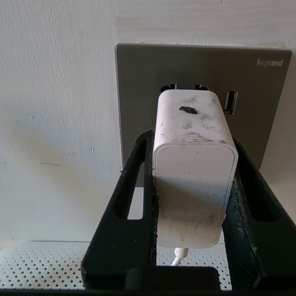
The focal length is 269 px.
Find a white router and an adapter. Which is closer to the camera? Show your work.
White router: pixel (32, 263), depth ≈ 19.8 cm
Adapter: pixel (194, 177), depth ≈ 9.7 cm
Comparison: 9.7 < 19.8
Closer: adapter
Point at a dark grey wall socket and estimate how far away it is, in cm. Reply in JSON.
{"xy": [253, 95], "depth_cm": 14.5}
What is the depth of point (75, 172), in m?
0.181
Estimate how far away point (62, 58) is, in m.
0.143
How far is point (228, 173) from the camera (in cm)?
9.5
